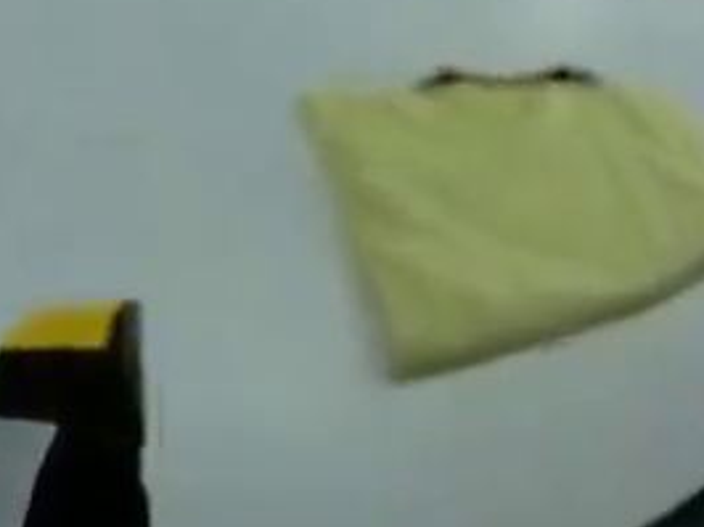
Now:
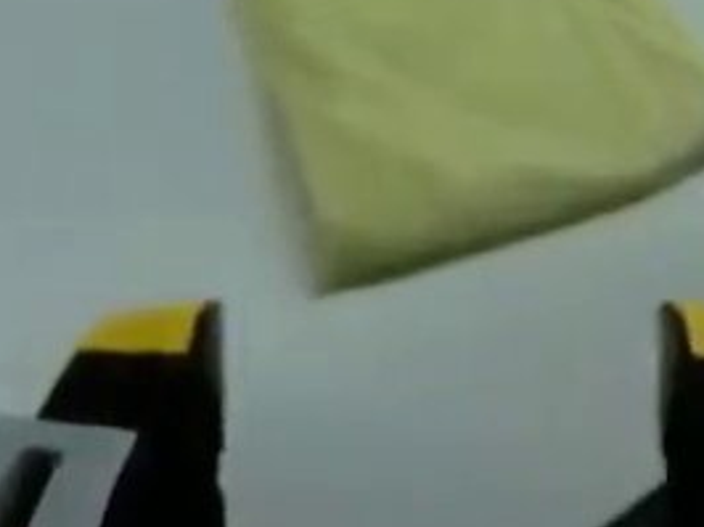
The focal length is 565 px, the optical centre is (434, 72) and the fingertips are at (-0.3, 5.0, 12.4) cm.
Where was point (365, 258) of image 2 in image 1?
[422, 358]
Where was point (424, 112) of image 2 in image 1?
[472, 247]
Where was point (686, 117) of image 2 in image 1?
[692, 238]
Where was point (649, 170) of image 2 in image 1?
[652, 286]
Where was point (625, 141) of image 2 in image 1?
[637, 263]
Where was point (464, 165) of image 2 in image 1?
[502, 290]
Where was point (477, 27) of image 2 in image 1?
[518, 168]
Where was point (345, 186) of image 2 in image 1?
[409, 306]
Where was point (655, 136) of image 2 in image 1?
[662, 257]
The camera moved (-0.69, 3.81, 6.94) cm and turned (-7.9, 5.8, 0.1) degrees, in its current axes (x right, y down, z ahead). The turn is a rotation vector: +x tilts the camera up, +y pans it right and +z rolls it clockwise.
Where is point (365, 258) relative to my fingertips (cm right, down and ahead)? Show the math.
In image 1: (422, 358)
Lens distortion: too large to triangulate
Estimated depth ≈ 19.4 cm
Right of the camera ≈ -2.5 cm
Down from the camera ≈ 6.7 cm
Offset = (right, down, depth) − fingertips = (-2.5, 6.7, 19.4) − (-0.3, 5.0, 12.4) = (-2.2, 1.7, 7.0) cm
Between the fingers? no
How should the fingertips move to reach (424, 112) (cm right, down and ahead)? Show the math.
In image 1: (472, 247)
Lens distortion: too large to triangulate
Estimated depth ≈ 25.1 cm
Right of the camera = (x − centre x) × depth ÷ focal length = (424 − 434) × 25.1 ÷ 565 = -0.4 cm
Down from the camera = (y − centre y) × depth ÷ focal length = (112 − 72) × 25.1 ÷ 565 = 1.8 cm
Offset = (right, down, depth) − fingertips = (-0.4, 1.8, 25.1) − (-0.3, 5.0, 12.4) = (-0.1, -3.2, 12.7) cm
Between the fingers? no
